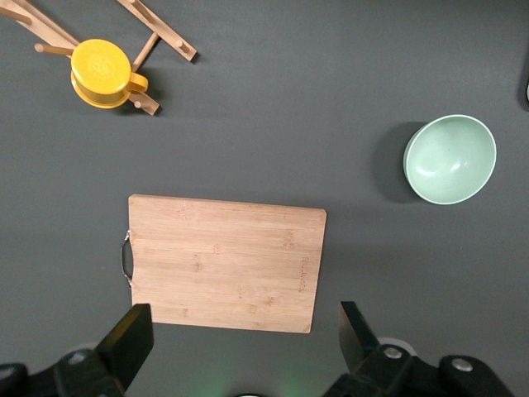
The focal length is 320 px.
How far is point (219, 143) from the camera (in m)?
0.518
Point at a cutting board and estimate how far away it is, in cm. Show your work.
Pixel: (219, 264)
Edge pixels: (133, 257), (318, 271)
Apparent size = √((318 - 133)² + (271 - 257)²) = 186 px
Real size ≈ 32.3 cm
Distance = focal length × real size / apparent size = 320 × 32.3 / 186 = 55.6 cm
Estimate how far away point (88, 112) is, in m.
0.505
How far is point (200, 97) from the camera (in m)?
0.500
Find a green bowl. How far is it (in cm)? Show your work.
Pixel: (450, 153)
Edge pixels: (432, 121), (469, 197)
Apparent size = √((469 - 432)² + (197 - 121)²) = 85 px
Real size ≈ 13.0 cm
Distance = focal length × real size / apparent size = 320 × 13.0 / 85 = 48.9 cm
